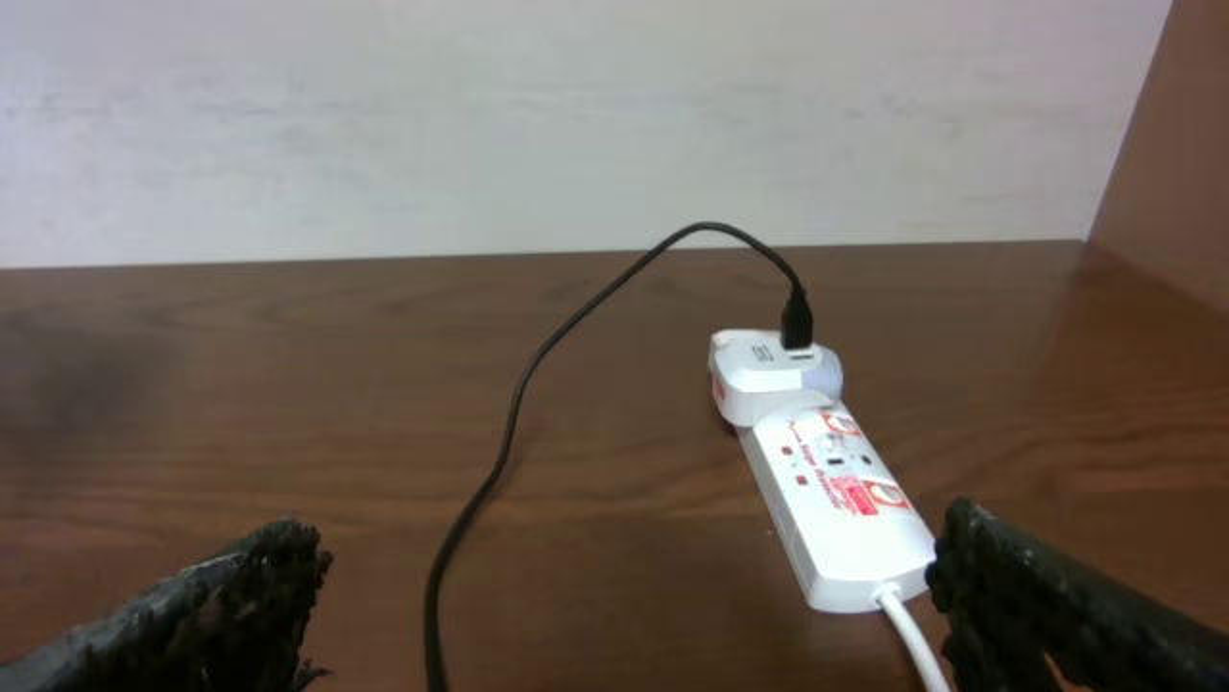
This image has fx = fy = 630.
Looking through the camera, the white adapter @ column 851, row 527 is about 28.3 centimeters away.
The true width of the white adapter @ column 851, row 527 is 6.4 centimeters.
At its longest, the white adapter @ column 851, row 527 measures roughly 15.0 centimeters.
